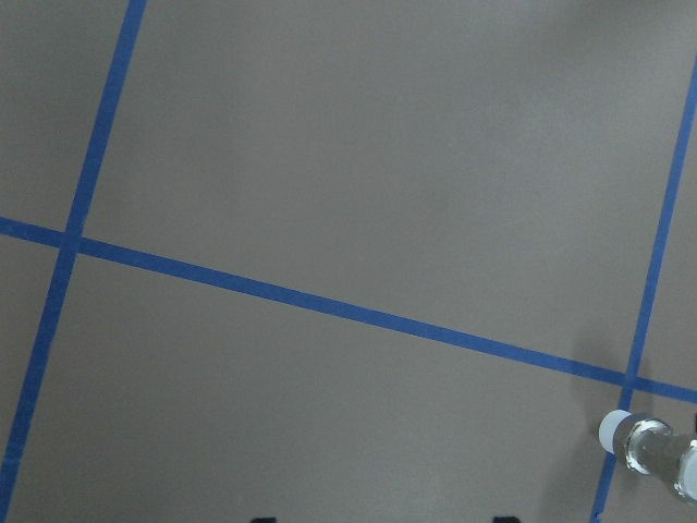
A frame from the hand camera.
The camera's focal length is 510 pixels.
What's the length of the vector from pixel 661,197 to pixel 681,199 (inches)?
0.7 inches

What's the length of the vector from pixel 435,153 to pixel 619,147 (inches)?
5.7 inches

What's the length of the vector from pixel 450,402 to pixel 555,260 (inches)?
5.0 inches

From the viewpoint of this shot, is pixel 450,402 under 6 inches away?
Nope

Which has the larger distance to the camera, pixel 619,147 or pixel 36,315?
Pixel 619,147

